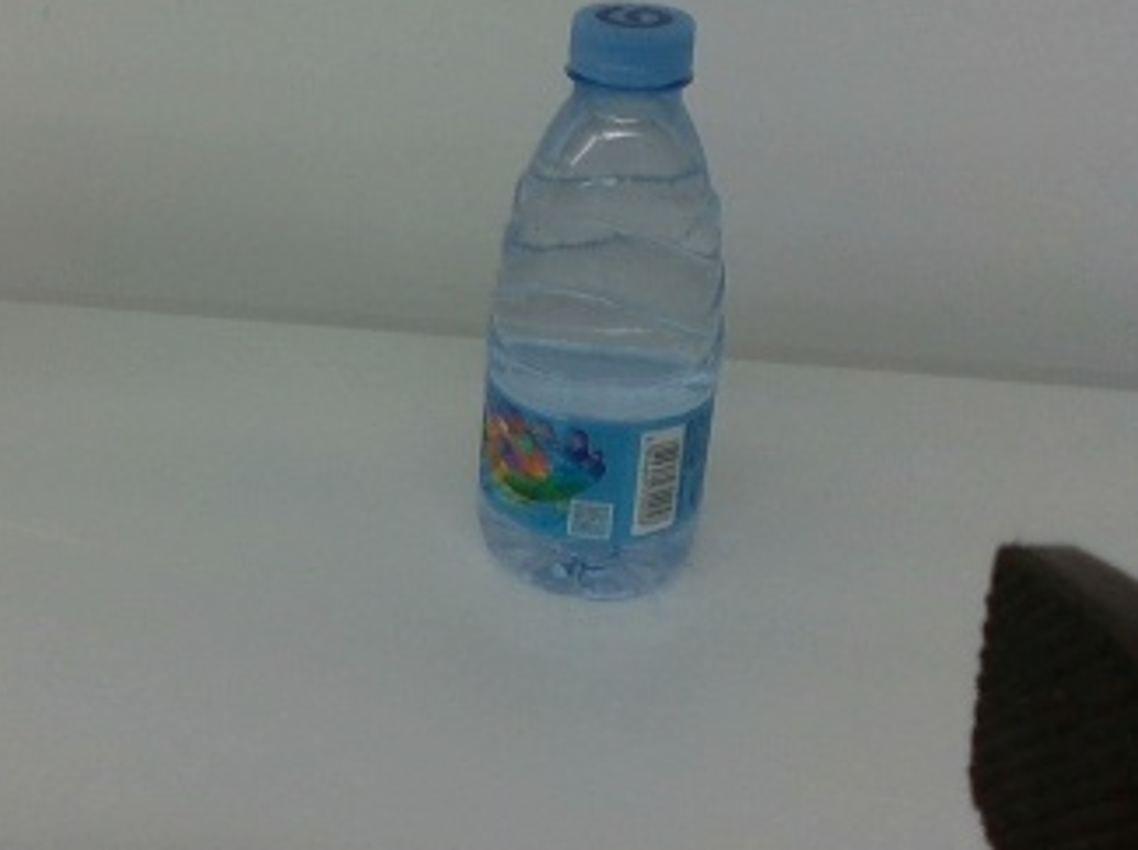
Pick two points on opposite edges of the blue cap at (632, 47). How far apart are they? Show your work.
Real size ≈ 3.2 cm
Edges: (572, 47), (691, 47)
Apparent size = 691 − 572 = 119 px
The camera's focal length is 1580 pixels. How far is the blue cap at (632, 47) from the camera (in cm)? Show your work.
Depth = focal length × real size ÷ apparent size = 1580 × 3.2 ÷ 119 = 42.5 cm
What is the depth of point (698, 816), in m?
0.390
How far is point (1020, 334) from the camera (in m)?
0.661
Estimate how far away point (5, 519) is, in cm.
49.3
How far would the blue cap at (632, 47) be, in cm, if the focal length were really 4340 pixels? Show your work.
Depth = focal length × real size ÷ apparent size = 4340 × 3.2 ÷ 119 = 116.7 cm
